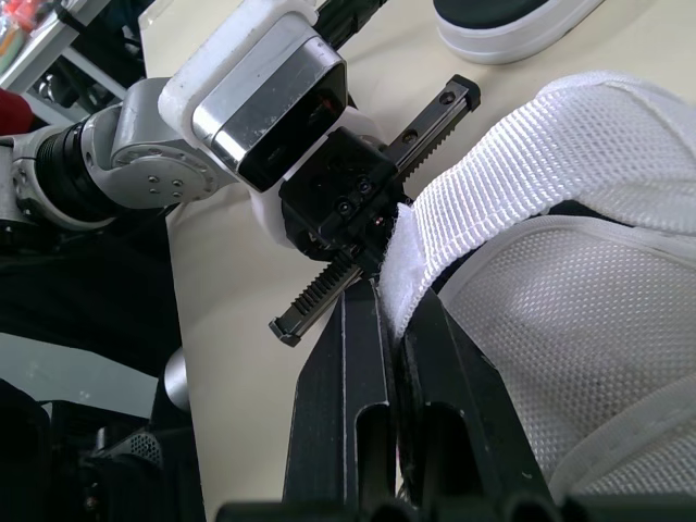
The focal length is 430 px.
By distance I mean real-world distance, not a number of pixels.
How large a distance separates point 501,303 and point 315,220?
66 millimetres

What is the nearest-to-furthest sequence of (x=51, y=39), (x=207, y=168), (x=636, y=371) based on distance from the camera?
(x=636, y=371)
(x=207, y=168)
(x=51, y=39)

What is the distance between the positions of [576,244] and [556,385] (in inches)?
1.60

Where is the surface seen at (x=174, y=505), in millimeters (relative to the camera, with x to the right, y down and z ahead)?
(-127, 171, 300)

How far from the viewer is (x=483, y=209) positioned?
0.07m

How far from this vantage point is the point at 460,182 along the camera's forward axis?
75mm

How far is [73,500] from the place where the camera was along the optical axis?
0.856 feet

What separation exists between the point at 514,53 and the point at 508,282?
152mm

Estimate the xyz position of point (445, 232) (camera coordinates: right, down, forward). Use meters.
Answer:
(0.016, -0.006, 0.071)

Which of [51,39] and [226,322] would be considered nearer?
[226,322]

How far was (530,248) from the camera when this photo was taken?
0.12 meters

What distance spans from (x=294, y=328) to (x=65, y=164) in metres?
0.16

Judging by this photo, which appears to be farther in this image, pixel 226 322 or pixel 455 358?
pixel 226 322

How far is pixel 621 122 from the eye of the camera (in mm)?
68

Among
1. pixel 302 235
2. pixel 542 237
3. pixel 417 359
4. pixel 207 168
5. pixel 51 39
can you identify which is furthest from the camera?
pixel 51 39

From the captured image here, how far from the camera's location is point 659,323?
3.91 inches

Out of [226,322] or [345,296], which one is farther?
[226,322]

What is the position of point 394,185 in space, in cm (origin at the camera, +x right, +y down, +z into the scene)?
(1.5, -2.8, 15.1)

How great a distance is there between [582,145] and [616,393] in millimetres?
60

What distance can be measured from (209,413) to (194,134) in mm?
187

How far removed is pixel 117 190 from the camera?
0.23 metres

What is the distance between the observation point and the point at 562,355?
10.4cm

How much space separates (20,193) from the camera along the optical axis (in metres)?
0.24
